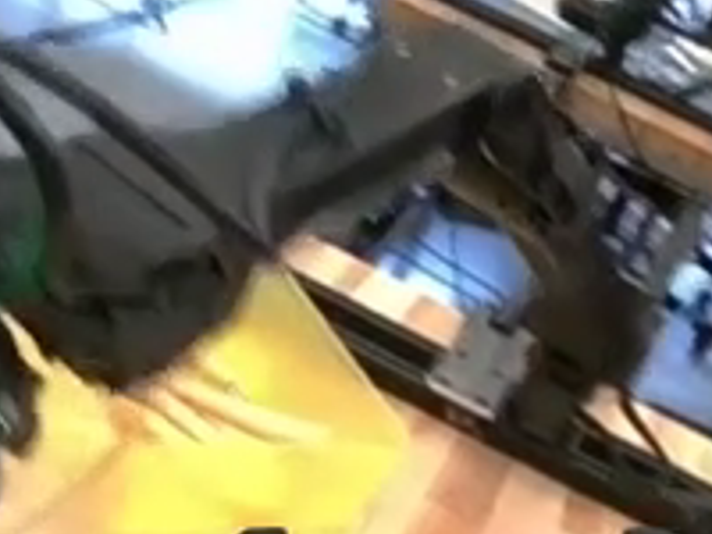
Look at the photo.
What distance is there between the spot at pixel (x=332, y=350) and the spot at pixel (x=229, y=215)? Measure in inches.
14.1
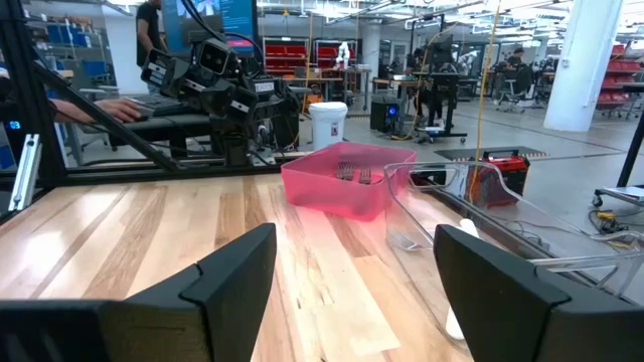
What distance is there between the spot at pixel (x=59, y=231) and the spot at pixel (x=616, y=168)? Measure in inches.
191.0
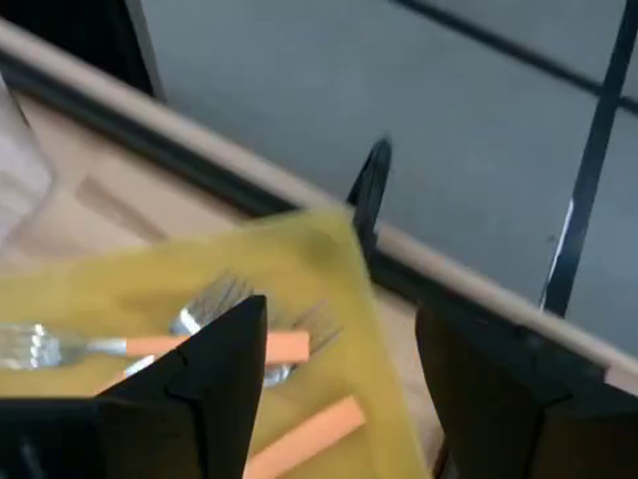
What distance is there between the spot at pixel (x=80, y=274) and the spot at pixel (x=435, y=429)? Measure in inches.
9.5
